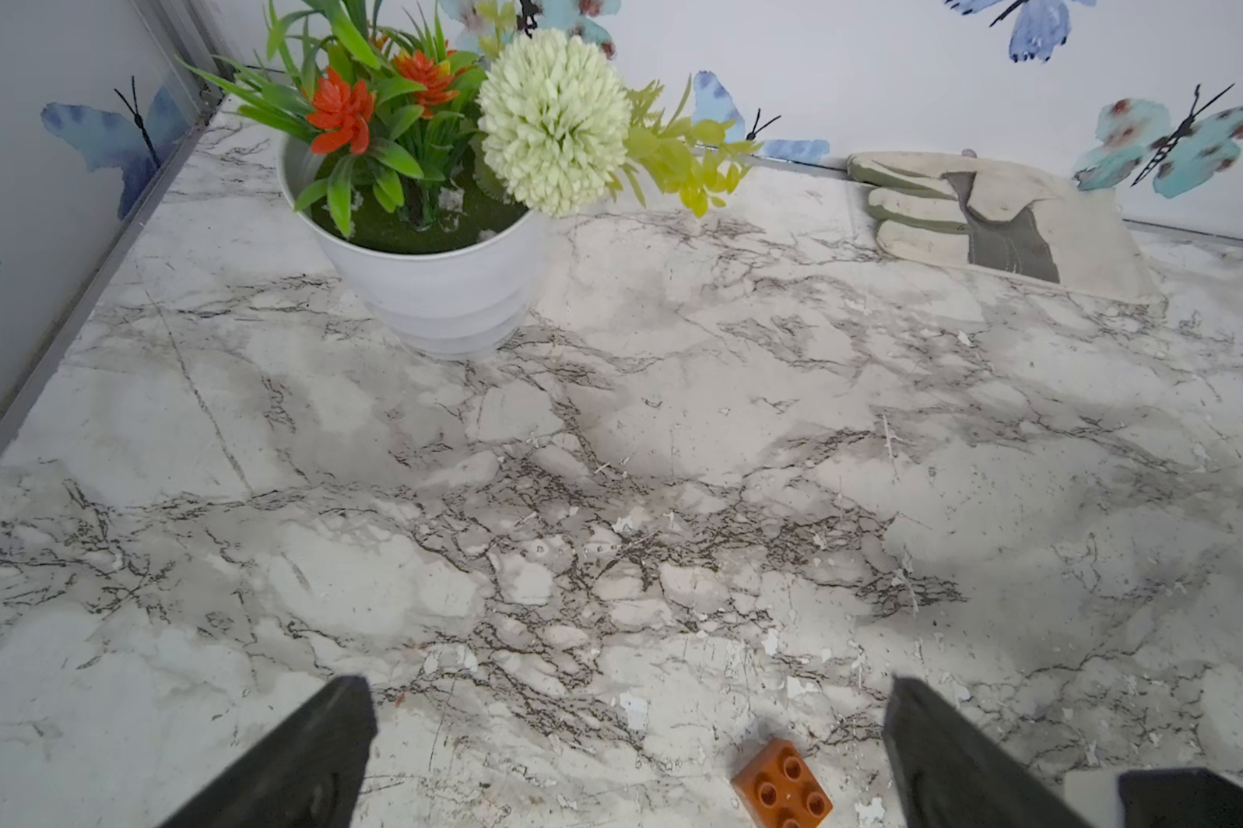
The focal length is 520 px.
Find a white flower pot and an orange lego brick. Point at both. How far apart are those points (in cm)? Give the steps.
White flower pot: at (454, 300), depth ≈ 25.9 cm
Orange lego brick: at (786, 799), depth ≈ 24.0 cm
Offset in the image plane ≈ 26.9 cm
Depth offset = 25.9 − 24.0 = 1.9 cm
Straight-line distance = √(offset in the image plane² + depth offset²) = √(26.9² + 1.9²) = 27.0 cm
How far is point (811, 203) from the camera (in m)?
0.44
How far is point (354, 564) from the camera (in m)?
0.28
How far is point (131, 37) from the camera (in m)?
0.39
